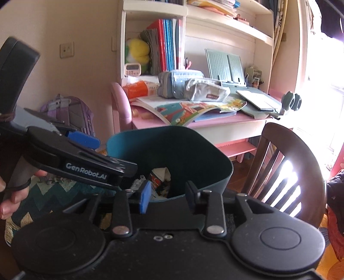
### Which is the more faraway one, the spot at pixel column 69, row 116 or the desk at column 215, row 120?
The spot at pixel column 69, row 116.

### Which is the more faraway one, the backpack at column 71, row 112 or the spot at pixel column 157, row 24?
The backpack at column 71, row 112.

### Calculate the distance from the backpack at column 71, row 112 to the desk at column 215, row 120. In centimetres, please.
68.7 cm.

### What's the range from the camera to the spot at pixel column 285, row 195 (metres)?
0.337 m.

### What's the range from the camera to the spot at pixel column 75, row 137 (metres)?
0.194 m.

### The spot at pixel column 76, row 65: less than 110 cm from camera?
Yes.

